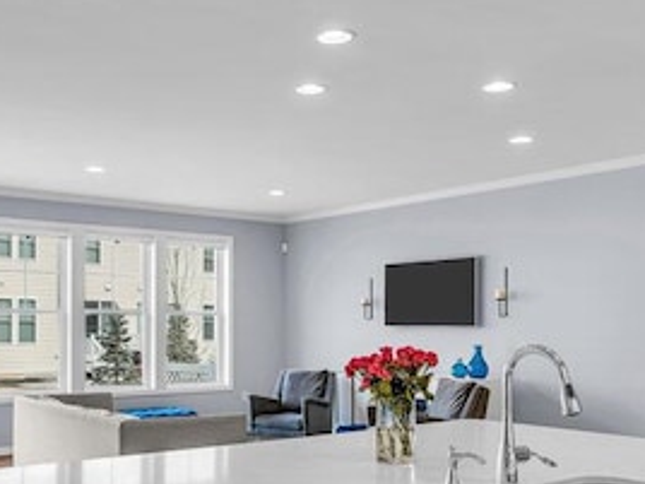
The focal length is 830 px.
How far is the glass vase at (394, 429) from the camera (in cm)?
254.5
